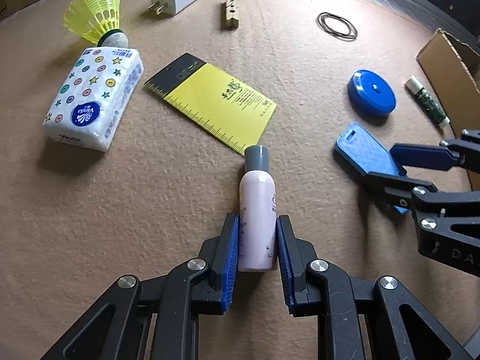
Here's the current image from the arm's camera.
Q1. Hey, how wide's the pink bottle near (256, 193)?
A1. 1.9 centimetres

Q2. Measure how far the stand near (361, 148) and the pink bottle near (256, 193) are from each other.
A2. 9.4 centimetres

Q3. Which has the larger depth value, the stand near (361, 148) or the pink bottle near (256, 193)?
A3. The stand

